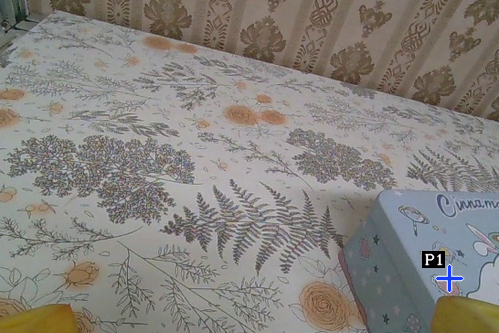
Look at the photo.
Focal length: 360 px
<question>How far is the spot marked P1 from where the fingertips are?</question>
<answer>approx. 174 mm</answer>
